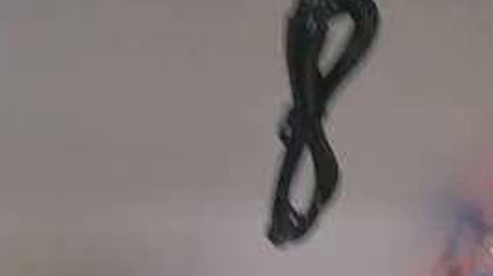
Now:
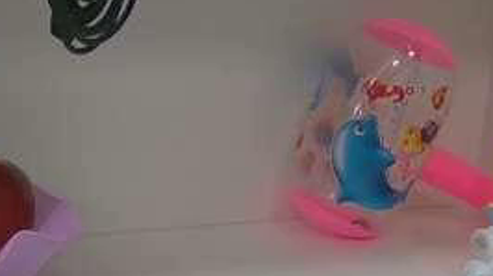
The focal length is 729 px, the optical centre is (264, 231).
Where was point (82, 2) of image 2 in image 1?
[295, 220]
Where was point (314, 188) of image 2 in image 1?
out of view
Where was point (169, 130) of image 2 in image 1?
[317, 272]
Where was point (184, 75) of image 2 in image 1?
[334, 225]
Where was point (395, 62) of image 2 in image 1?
out of view
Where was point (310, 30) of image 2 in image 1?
[446, 186]
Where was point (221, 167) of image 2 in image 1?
out of view
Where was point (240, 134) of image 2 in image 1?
out of view
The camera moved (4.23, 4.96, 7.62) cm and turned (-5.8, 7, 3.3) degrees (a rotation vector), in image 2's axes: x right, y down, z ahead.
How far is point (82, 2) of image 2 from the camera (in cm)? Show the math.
In image 1: (295, 220)
Lens distortion: small
Without the rotation = (295, 220) rotated by (5.8, -7, -3.3) degrees = (203, 146)
Shift in y = 146 - 2 = 144 px
Pixels from centre = 146 - 231 = -85 px
Depth = (focal length * move down - pixels from centre * move ahead) / shift = (729 * 4.96 - (-85) * 7.62) / 144 = (3615.84 - (-647.7)) / 144 = 4263.54 / 144 = 29.6 cm
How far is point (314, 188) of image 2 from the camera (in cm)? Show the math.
In image 1: out of view, so can't triangulate
Depth by eye: about 61.5 cm
